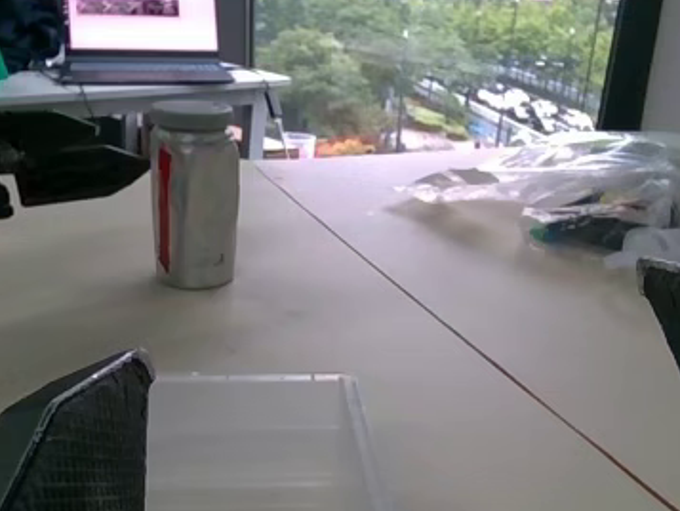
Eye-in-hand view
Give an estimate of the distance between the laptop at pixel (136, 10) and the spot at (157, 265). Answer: roughly 115.0 cm
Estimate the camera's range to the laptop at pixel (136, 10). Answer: I'd say 148.8 cm.
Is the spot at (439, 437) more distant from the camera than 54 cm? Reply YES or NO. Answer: NO.
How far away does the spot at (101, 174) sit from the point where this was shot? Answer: It's about 42.9 cm away.
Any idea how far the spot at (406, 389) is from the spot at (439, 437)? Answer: Roughly 4.6 cm.
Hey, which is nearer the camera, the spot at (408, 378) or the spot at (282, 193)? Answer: the spot at (408, 378)
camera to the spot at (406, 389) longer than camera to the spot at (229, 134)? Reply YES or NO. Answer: NO.
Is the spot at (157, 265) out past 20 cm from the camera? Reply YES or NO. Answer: YES.
